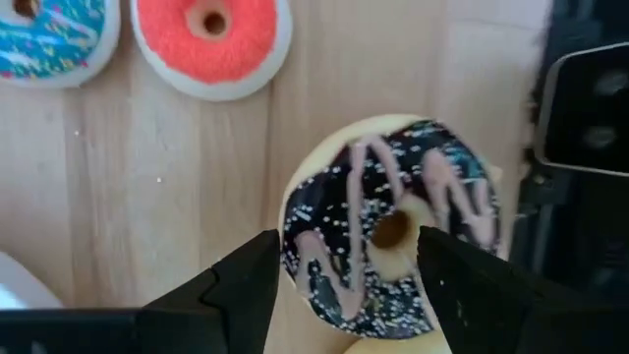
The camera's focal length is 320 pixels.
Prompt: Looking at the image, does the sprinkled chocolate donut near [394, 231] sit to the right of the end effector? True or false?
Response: True

